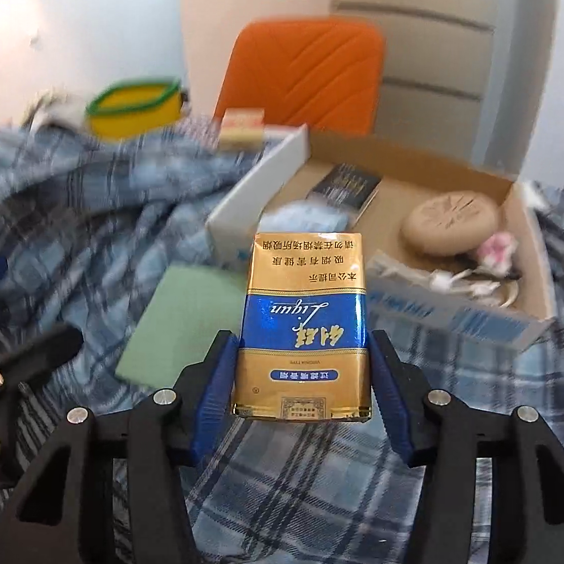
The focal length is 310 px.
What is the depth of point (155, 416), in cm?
6.5
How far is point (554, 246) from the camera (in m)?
0.219
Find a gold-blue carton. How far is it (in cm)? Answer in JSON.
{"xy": [303, 363], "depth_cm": 11.2}
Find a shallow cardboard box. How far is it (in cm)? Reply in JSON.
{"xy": [412, 174], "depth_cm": 30.4}
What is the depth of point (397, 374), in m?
0.087
